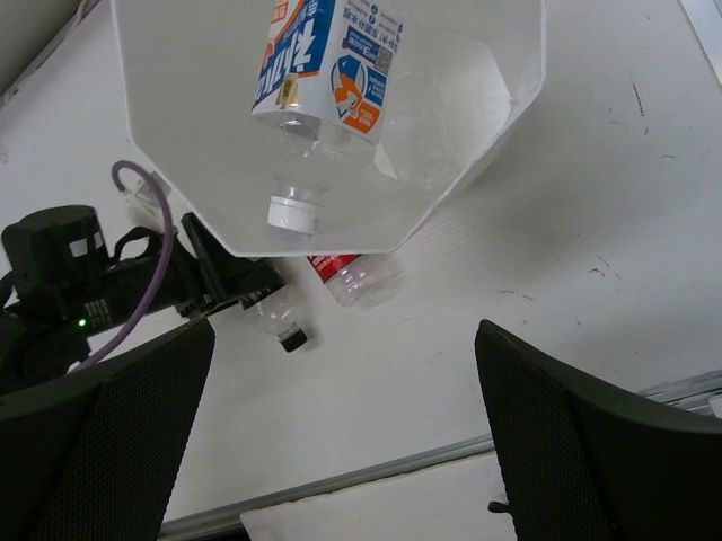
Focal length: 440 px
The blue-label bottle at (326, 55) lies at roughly 21.8 cm from the camera.
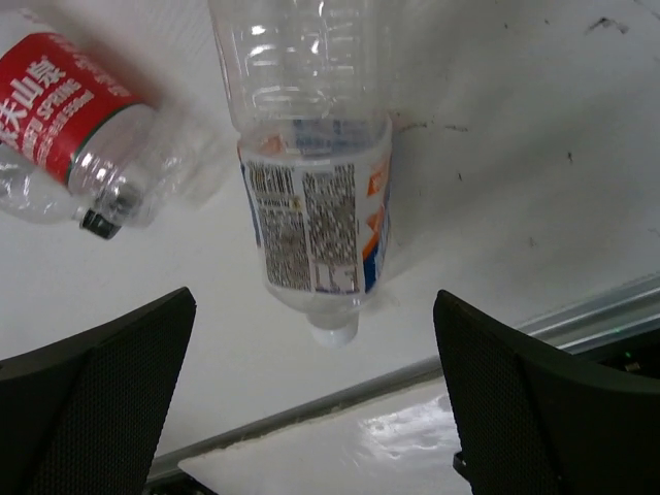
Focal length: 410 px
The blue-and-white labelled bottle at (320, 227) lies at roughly 17.5 cm from the camera.
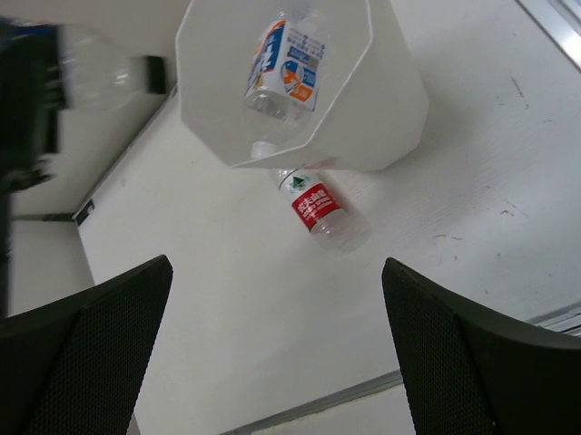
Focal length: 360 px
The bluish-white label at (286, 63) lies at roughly 33.0 cm from the camera.
